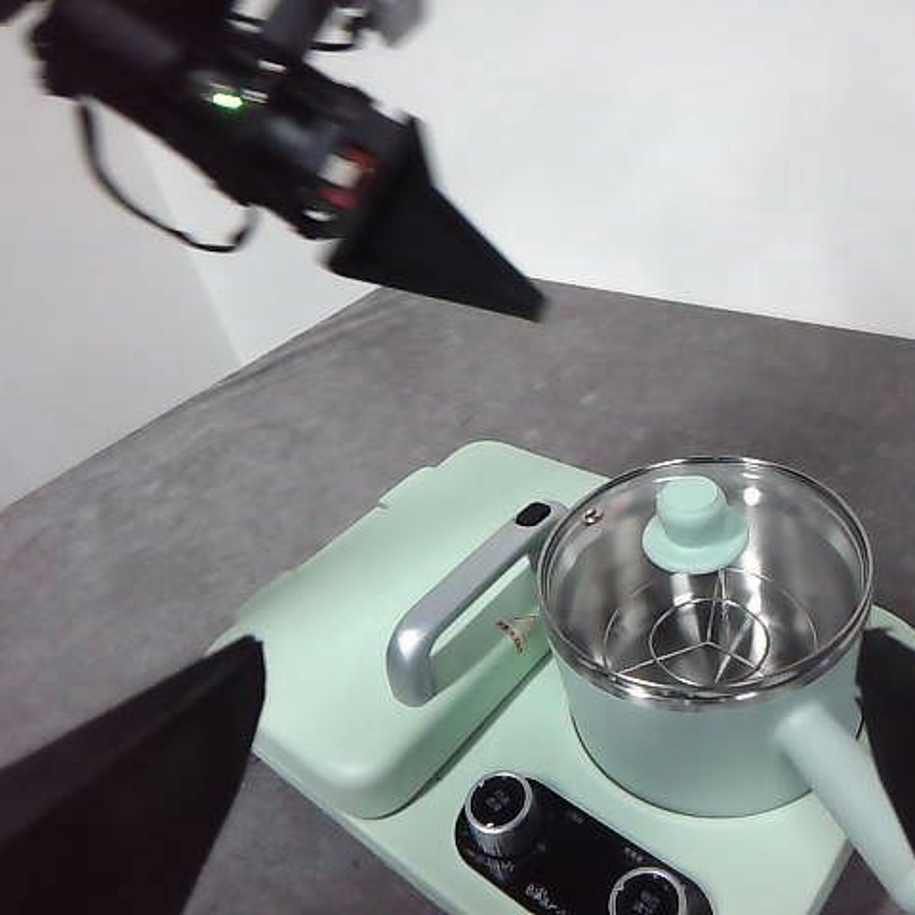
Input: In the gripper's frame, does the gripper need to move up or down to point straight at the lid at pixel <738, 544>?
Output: Down.
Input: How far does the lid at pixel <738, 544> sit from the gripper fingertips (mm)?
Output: 283 mm.
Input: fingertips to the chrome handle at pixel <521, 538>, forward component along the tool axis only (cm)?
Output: 32.6 cm.
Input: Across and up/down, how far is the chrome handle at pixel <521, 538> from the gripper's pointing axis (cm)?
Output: Left: 2.2 cm and down: 14.5 cm.
